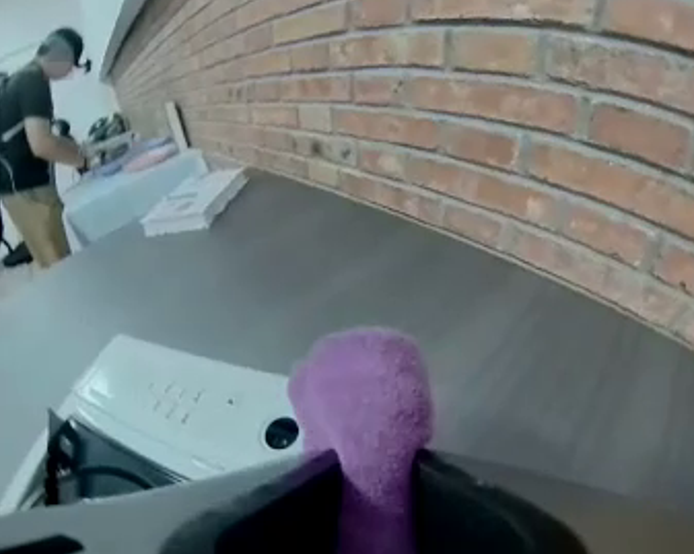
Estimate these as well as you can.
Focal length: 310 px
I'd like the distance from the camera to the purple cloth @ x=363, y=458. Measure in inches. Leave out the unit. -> 3.5
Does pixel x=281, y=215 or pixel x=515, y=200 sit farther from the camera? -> pixel x=281, y=215
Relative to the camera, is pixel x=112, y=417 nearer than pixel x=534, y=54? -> Yep.
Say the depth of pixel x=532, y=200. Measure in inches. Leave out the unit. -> 13.8
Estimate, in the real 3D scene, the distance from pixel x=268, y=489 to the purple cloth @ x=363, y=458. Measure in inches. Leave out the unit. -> 1.2
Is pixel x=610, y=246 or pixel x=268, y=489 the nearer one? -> pixel x=268, y=489
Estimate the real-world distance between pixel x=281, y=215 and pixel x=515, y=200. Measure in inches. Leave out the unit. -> 16.8
